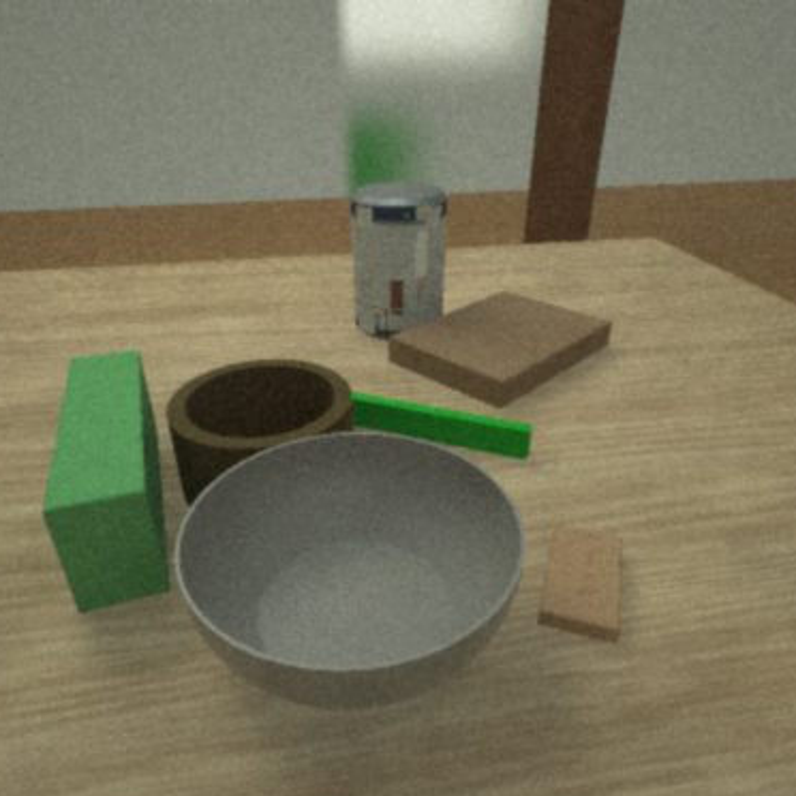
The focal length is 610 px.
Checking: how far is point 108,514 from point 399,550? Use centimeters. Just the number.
12.1
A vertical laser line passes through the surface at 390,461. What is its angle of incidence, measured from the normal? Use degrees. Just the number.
80
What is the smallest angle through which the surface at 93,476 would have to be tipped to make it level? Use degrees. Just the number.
0
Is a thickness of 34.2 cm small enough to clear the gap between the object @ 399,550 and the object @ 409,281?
no
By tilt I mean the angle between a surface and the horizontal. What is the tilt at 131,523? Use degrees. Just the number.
90
